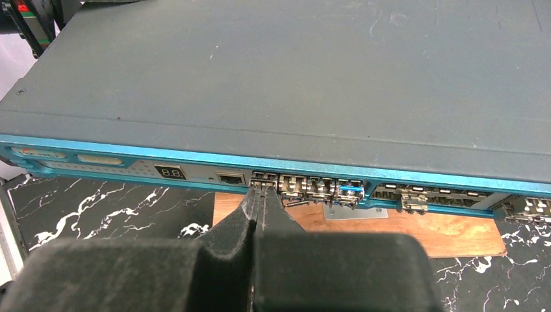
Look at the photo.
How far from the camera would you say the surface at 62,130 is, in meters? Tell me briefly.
Looks like 0.148 m.
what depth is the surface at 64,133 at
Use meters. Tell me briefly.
The depth is 0.147 m.
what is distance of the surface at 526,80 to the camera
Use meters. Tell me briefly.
Roughly 0.163 m from the viewpoint.
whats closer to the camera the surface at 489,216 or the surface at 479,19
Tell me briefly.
The surface at 489,216 is in front.
